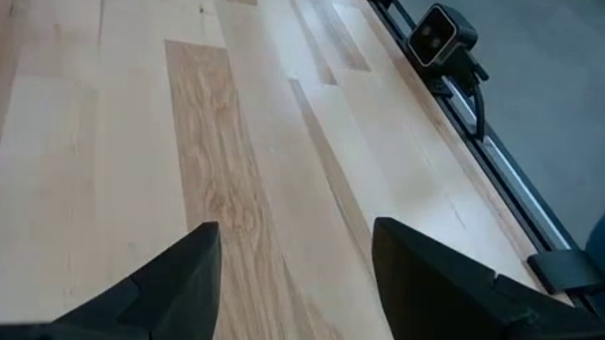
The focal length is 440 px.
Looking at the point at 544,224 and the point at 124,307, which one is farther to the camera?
the point at 544,224

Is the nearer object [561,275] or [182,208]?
[182,208]

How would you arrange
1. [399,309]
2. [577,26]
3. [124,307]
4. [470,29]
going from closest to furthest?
[124,307], [399,309], [470,29], [577,26]

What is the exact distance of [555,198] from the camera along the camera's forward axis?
1.852 metres

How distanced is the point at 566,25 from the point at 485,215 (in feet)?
12.945

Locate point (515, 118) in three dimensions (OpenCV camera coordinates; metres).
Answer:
(1.013, -0.249, 2.206)

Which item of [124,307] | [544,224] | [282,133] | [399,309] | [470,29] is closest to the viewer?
[124,307]

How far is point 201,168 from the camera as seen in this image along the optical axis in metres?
0.243

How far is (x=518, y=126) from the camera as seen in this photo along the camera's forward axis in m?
2.162

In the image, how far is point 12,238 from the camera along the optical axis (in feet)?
0.577

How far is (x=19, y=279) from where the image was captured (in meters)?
0.167

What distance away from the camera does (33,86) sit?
0.233 m

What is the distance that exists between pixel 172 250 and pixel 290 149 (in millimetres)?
203

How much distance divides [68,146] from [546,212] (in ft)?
1.087

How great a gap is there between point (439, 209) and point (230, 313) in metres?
0.166

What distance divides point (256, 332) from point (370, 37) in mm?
326

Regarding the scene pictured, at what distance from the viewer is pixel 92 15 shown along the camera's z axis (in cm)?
29.4

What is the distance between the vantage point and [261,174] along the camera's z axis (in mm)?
258

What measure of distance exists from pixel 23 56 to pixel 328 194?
19.8cm

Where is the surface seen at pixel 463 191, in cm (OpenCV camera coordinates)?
(11.4, 1.5, 32.6)

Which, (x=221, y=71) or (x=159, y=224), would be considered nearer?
(x=159, y=224)

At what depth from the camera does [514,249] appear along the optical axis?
0.305 m

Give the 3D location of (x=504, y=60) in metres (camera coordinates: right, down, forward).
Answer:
(1.155, -0.630, 2.641)
